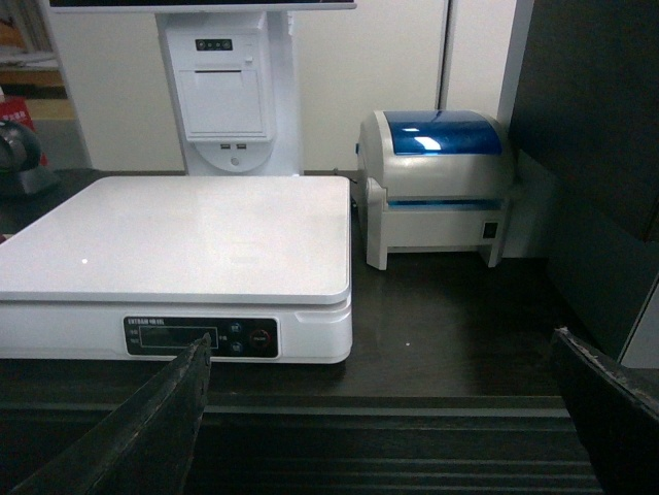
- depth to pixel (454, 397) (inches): 14.4
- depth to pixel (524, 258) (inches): 22.3
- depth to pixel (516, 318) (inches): 18.1
